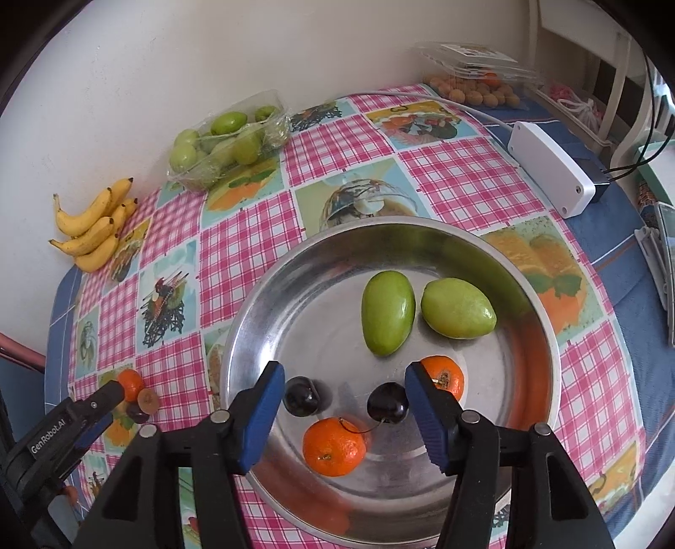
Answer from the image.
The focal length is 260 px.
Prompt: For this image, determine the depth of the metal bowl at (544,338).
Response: I'd estimate 13.2 cm.

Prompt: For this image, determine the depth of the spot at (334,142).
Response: I'd estimate 28.5 cm.

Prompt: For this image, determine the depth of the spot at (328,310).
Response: I'd estimate 20.4 cm.

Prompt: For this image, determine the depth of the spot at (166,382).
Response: I'd estimate 21.6 cm.

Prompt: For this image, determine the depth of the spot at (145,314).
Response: I'd estimate 25.7 cm.

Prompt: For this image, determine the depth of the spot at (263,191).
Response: I'd estimate 27.3 cm.

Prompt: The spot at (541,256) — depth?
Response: That's 18.0 cm.

